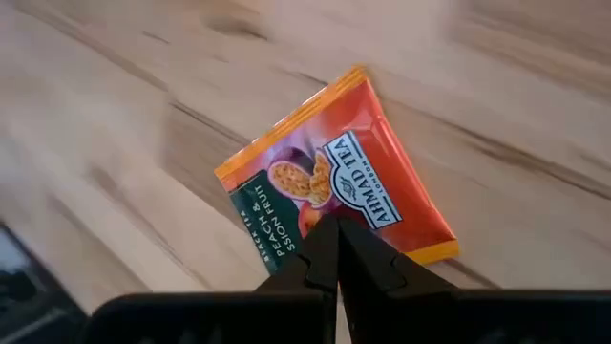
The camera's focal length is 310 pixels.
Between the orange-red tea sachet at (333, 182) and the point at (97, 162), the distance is 6.5in.
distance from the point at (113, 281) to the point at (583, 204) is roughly 10.5in
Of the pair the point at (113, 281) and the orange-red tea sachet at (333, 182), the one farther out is the point at (113, 281).
